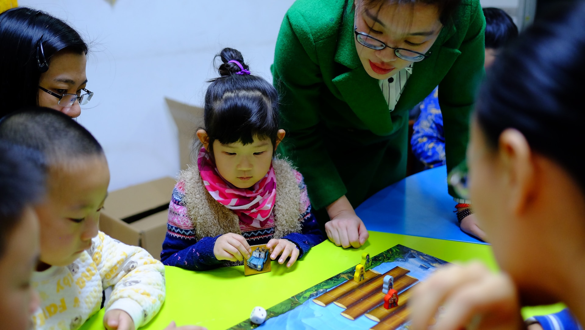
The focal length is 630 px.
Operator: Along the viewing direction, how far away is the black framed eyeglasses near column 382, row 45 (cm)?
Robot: 120.5
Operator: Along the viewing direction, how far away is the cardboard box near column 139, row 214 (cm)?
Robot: 212.2
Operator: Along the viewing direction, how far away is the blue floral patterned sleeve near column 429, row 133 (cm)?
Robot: 199.9
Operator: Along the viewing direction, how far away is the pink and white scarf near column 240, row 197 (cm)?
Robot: 133.7
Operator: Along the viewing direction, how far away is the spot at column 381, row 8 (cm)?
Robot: 115.6
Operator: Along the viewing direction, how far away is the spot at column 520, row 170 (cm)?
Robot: 73.2
